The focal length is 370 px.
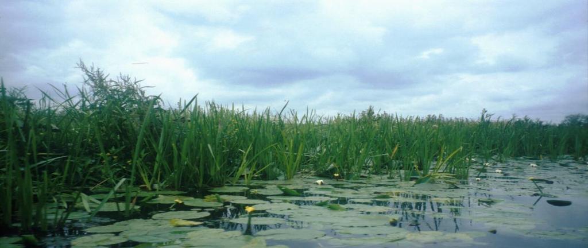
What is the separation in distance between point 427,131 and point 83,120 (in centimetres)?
342

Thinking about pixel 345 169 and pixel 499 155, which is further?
pixel 499 155

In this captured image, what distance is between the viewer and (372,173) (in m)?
3.73

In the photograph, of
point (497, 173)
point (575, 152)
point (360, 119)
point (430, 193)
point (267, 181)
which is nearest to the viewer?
point (430, 193)

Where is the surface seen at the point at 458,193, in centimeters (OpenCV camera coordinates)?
(111, 47, 254)

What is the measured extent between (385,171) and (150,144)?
2.33 metres

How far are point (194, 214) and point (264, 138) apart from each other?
148 centimetres

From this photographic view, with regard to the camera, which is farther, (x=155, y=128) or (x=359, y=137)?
(x=359, y=137)

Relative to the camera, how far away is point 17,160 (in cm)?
149

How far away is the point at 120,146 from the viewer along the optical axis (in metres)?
2.78

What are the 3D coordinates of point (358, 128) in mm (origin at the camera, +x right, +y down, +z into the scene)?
(745, 50, 4324)

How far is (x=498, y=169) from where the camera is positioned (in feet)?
13.2

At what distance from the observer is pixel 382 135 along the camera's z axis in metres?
3.96

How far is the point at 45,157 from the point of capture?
2.35m

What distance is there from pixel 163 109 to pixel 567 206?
2.70 m

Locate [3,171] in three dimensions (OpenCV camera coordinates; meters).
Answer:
(-1.56, 0.26, 2.01)

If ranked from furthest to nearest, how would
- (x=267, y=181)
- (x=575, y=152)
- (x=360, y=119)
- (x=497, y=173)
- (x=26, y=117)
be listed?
(x=575, y=152)
(x=360, y=119)
(x=497, y=173)
(x=267, y=181)
(x=26, y=117)

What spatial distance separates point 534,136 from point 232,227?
6753 mm

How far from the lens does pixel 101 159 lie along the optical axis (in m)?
2.71

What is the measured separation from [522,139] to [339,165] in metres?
4.77

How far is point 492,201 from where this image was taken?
225 centimetres

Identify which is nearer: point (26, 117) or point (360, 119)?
point (26, 117)

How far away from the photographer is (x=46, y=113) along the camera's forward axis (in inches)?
106
